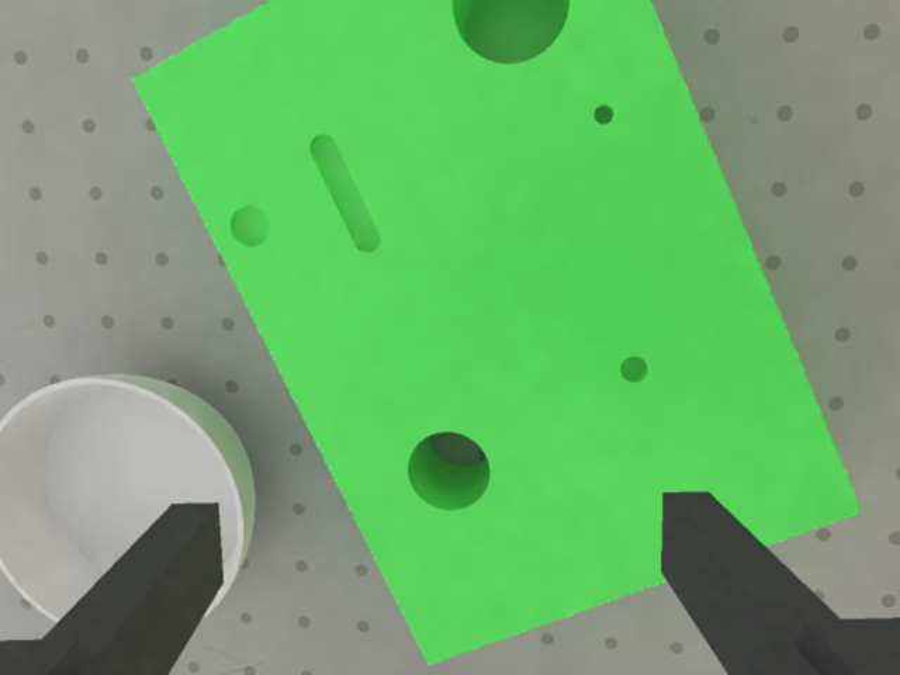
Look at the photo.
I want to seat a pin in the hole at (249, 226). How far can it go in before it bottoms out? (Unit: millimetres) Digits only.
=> 3
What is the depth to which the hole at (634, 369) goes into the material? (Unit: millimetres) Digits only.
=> 4
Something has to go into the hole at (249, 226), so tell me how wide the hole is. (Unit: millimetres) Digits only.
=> 11
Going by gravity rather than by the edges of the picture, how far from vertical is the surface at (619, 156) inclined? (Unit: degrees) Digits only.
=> 90
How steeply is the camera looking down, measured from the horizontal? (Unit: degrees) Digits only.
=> 77
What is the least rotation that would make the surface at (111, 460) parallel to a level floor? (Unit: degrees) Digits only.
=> 0
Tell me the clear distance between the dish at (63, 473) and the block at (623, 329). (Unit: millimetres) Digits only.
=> 31
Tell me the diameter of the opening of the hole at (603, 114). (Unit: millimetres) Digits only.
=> 5
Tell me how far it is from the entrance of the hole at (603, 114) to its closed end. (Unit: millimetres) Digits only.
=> 6
